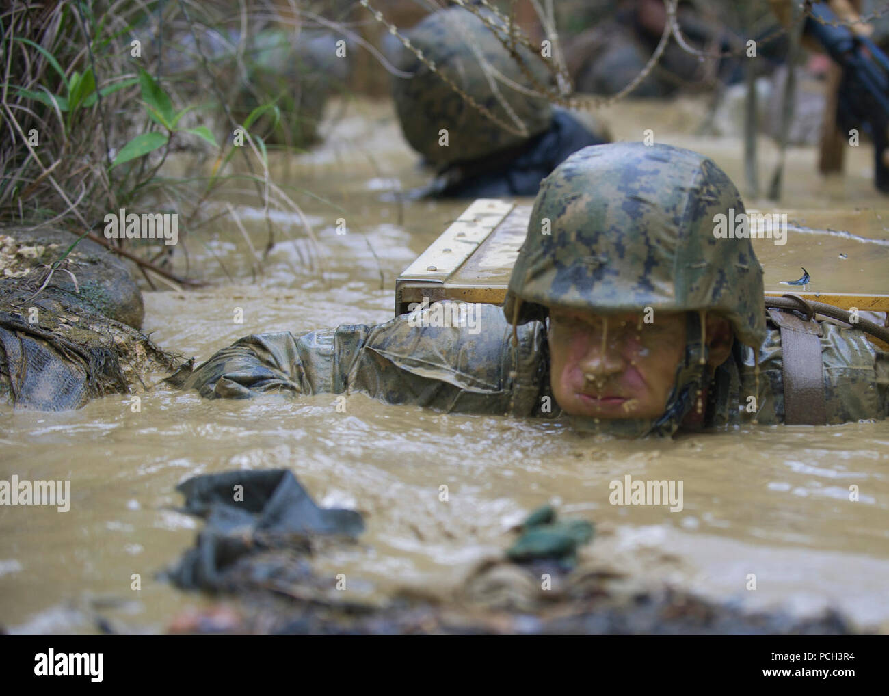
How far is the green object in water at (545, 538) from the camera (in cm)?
175.7
